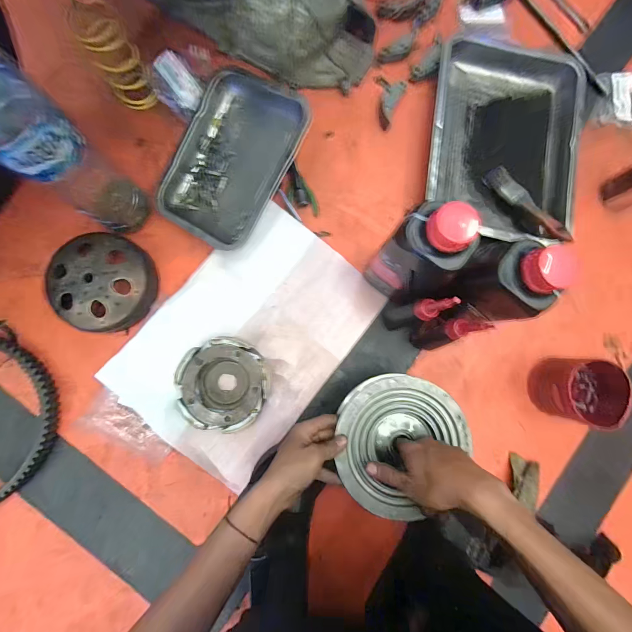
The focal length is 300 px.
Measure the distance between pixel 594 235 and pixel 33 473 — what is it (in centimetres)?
100.5

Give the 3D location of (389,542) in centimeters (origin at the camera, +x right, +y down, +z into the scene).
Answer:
(11.9, 36.7, 49.1)

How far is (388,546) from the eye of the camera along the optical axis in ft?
1.605

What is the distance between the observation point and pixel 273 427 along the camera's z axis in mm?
491

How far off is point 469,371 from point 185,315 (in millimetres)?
474

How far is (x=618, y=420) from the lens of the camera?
43.3 centimetres

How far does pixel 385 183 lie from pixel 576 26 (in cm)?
50.7

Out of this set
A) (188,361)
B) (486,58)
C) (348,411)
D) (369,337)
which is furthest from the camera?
(486,58)

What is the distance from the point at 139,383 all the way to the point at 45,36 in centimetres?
58.7

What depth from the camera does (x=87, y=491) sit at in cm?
47.9

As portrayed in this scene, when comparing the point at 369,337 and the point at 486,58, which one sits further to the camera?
the point at 486,58

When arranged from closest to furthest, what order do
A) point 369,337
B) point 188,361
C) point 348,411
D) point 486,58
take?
point 348,411, point 188,361, point 369,337, point 486,58

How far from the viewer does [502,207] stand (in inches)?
21.21

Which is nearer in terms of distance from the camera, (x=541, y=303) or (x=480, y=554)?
(x=541, y=303)

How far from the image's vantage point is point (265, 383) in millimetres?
479

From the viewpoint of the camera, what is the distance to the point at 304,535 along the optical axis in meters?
0.453

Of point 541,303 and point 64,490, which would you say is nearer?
point 541,303

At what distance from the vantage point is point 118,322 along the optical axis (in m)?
0.452

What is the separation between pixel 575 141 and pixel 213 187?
0.629m

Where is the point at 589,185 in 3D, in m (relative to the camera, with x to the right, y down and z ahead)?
(0.488, -0.233, 0.543)

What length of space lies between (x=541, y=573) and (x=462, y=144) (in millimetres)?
609

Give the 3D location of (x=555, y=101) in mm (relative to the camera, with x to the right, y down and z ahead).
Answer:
(439, -394, 557)

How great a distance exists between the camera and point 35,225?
53.3 centimetres
